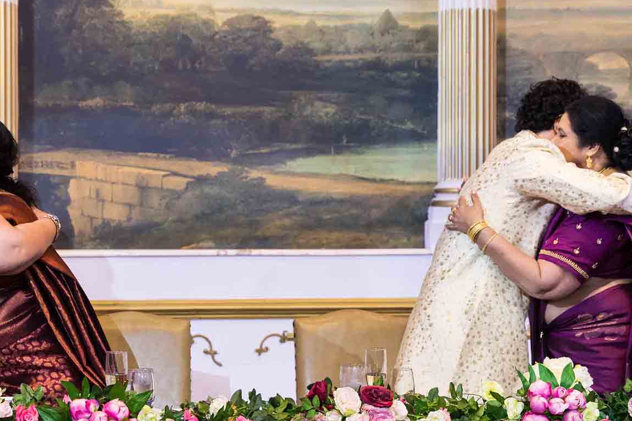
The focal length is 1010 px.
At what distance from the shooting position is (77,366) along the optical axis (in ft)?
8.64

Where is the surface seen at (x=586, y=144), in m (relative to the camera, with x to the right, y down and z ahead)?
(0.78, -0.19, 2.97)

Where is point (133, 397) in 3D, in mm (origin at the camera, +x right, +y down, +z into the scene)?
(-401, 411, 2194)

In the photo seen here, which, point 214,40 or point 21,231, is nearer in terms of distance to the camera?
point 21,231

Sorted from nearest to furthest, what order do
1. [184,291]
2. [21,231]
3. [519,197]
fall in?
[21,231]
[519,197]
[184,291]

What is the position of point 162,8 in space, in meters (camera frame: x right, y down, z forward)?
(-0.71, -0.94, 4.64)

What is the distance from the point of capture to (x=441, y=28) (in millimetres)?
4655

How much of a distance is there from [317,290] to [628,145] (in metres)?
1.85

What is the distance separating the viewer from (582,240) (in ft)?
9.32

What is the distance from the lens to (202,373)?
4257mm

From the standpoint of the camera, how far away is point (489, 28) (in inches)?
182

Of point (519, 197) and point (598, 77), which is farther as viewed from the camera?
point (598, 77)

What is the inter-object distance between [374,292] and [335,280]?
18 centimetres

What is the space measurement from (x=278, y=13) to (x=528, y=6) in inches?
46.8

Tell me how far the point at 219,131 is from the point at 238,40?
44cm

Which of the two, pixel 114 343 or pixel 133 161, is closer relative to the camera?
pixel 114 343

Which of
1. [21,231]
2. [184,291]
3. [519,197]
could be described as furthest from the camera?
[184,291]

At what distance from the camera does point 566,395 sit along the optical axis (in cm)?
230

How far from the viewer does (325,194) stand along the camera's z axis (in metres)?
4.74

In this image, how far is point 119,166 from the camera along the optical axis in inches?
181

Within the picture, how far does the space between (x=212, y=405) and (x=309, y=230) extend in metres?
2.48

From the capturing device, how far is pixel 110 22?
4.61 meters

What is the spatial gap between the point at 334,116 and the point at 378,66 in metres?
0.32
